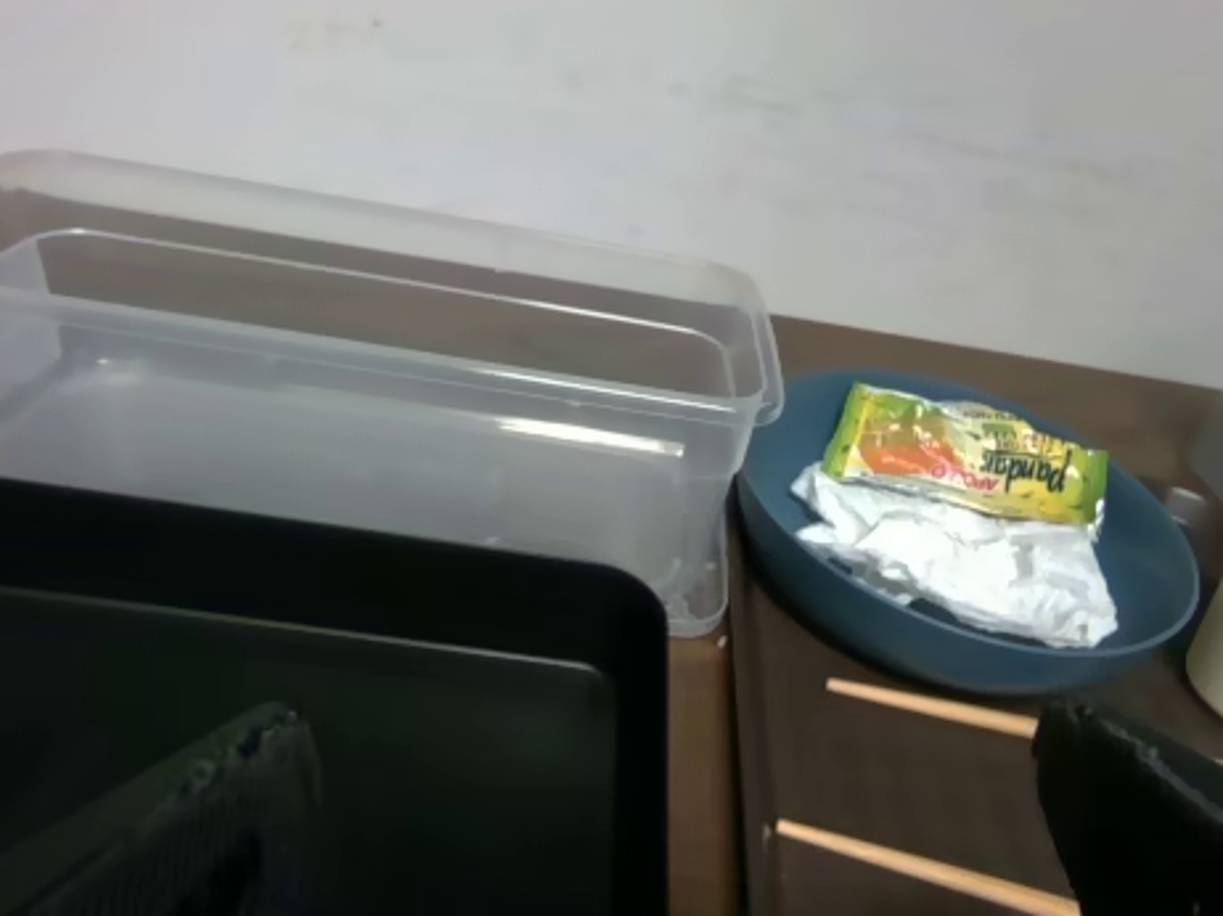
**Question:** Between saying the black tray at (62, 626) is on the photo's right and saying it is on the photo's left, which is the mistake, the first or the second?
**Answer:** the first

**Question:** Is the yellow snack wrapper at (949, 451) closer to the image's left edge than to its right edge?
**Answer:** no

